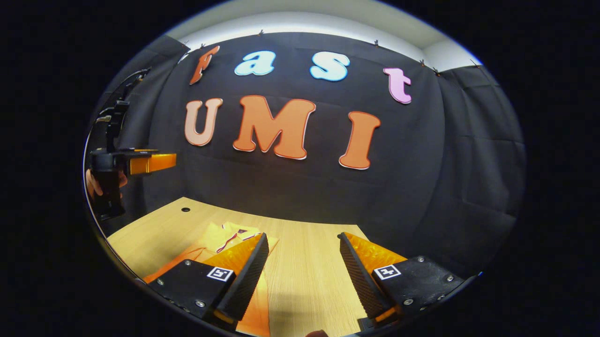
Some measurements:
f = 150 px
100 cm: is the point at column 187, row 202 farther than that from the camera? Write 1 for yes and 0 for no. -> 0
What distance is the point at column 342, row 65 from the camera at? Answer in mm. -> 550
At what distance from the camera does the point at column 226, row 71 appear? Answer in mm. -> 555
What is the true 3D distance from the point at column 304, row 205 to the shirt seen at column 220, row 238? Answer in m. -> 0.439
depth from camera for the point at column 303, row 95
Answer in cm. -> 59.7
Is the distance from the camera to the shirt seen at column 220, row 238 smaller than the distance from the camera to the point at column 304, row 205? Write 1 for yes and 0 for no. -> 1
